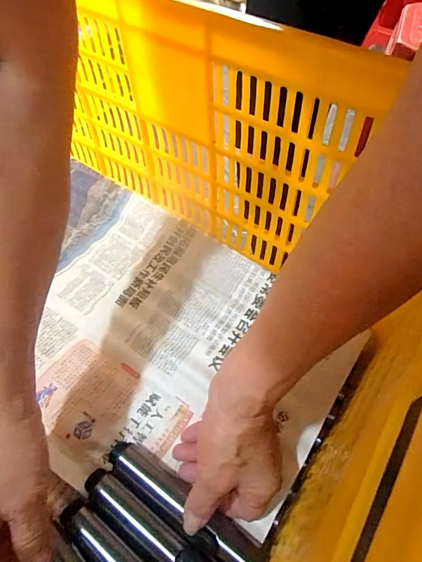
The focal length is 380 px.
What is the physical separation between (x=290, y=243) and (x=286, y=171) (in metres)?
0.090

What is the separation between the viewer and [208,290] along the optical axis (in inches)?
17.24

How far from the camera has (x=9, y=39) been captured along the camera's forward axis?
8.36 inches

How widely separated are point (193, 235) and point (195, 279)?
5.9cm

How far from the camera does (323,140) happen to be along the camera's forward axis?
0.288 meters

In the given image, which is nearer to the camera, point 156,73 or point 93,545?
point 93,545

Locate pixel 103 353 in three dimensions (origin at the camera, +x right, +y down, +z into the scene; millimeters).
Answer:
(-112, 75, 410)

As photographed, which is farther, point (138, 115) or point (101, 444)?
point (138, 115)

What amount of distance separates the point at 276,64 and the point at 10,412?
303 mm

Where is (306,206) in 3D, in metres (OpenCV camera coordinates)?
(0.091, -0.071, 0.348)

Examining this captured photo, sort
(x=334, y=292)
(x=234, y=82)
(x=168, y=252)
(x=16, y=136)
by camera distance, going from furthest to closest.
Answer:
(x=168, y=252)
(x=234, y=82)
(x=16, y=136)
(x=334, y=292)

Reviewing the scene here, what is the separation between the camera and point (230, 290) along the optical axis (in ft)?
1.423

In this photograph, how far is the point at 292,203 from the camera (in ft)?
1.170

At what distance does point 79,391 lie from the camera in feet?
1.281

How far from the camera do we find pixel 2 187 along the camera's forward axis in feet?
0.763

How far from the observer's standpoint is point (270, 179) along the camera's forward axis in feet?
1.157

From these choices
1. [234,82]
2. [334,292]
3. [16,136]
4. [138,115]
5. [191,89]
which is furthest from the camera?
[138,115]

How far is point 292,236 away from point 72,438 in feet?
0.941

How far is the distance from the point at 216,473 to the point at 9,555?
164 mm

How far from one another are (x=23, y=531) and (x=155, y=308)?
223 mm

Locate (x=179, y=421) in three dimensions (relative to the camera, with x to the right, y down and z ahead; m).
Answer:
(-0.029, 0.134, 0.373)

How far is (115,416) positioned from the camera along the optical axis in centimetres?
37.8

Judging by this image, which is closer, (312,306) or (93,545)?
(312,306)
